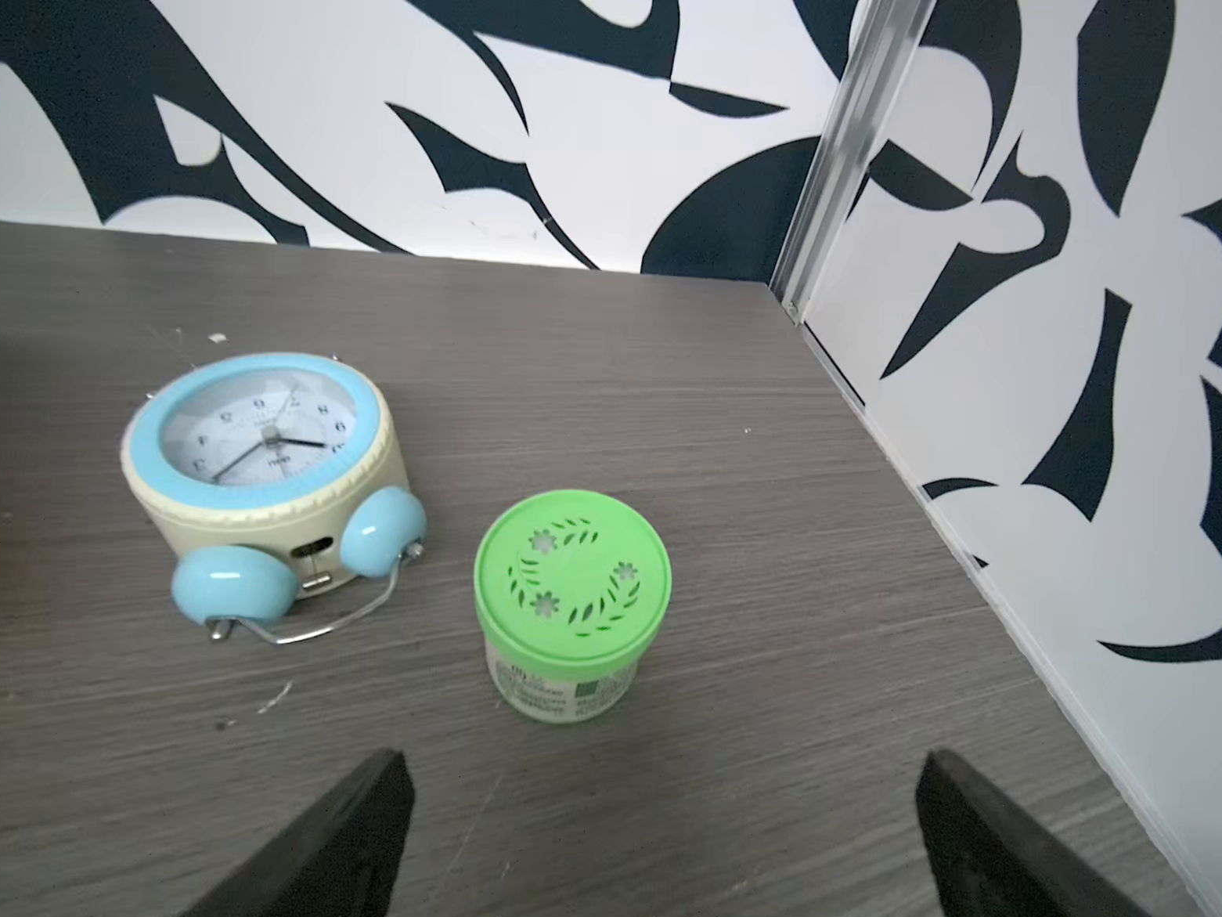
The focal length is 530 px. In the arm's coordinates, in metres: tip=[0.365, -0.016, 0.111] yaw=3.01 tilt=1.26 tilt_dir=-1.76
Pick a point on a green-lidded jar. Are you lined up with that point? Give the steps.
Green-lidded jar: pixel (574, 585)
Going straight down, the gripper lands at: (623, 886)
Error right in the picture: about -0.028 m
Error up in the picture: about 0.068 m
Picture right, in the arm's axes = (cos(yaw), sin(yaw)) = (cos(3.01), sin(3.01)) = (-0.991, 0.131)
Picture up, in the arm's axes = (-sin(yaw), cos(yaw)) = (-0.131, -0.991)
Move = error right * picture right + error up * picture up = -0.028 * (-0.991, 0.131) + 0.068 * (-0.131, -0.991) = (0.019, -0.071) m
Target = tip + move = (0.365, -0.016) + (0.019, -0.071) = (0.384, -0.087) m
Distance to move = sqrt(0.019^2 + (-0.071)^2) = 0.073 m
Lined up (within 0.02 m)? 0.073 >= 0.02, so no
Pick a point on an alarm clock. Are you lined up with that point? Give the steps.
Alarm clock: pixel (269, 456)
Going straight down, the gripper lands at: (623, 886)
Error right in the picture: about -0.140 m
Error up in the picture: about 0.102 m
Picture right, in the arm's axes = (cos(yaw), sin(yaw)) = (cos(3.01), sin(3.01)) = (-0.991, 0.131)
Picture up, in the arm's axes = (-sin(yaw), cos(yaw)) = (-0.131, -0.991)
Move = error right * picture right + error up * picture up = -0.140 * (-0.991, 0.131) + 0.102 * (-0.131, -0.991) = (0.125, -0.119) m
Target = tip + move = (0.365, -0.016) + (0.125, -0.119) = (0.490, -0.135) m
Distance to move = sqrt(0.125^2 + (-0.119)^2) = 0.173 m
Lined up (within 0.02 m)? 0.173 >= 0.02, so no
